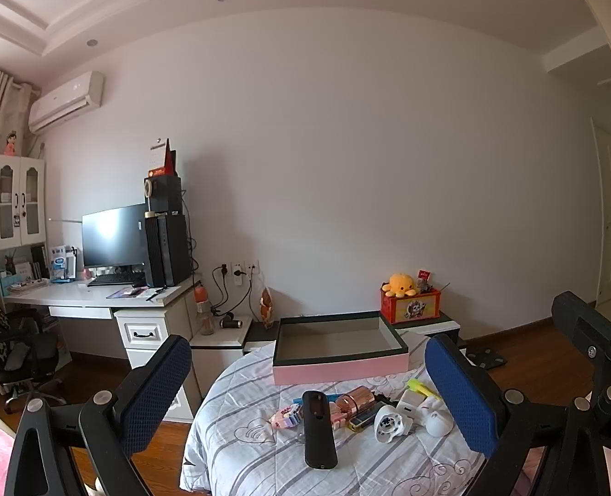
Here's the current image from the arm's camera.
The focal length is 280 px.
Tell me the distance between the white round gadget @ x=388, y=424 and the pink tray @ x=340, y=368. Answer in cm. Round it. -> 17 centimeters
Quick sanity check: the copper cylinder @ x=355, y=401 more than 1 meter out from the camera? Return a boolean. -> False
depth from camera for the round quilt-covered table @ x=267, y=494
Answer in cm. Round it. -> 25 centimeters
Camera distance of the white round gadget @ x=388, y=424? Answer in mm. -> 354 millimeters
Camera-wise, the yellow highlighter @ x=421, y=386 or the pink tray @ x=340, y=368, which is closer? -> The yellow highlighter
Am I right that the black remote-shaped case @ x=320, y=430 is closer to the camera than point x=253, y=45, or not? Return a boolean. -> True
